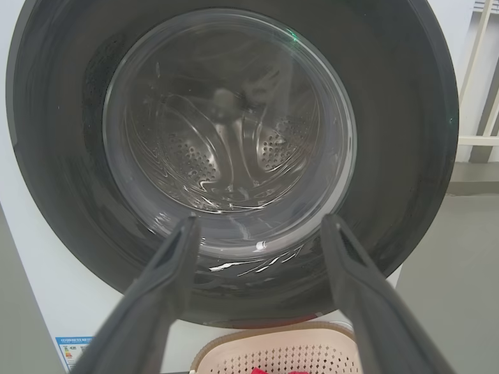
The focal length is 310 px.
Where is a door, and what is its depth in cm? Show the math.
Location: (62, 111)
Edge pixels: (11, 139), (457, 139)
Size in pixels = 457 − 11 = 446 px
Physical size ≈ 46.3 cm
Distance from the camera = focal length × physical size / size in pixels = 310 × 46.3 / 446 = 32.2 cm
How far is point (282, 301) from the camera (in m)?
0.431
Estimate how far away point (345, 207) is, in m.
0.398
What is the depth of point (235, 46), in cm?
34.8
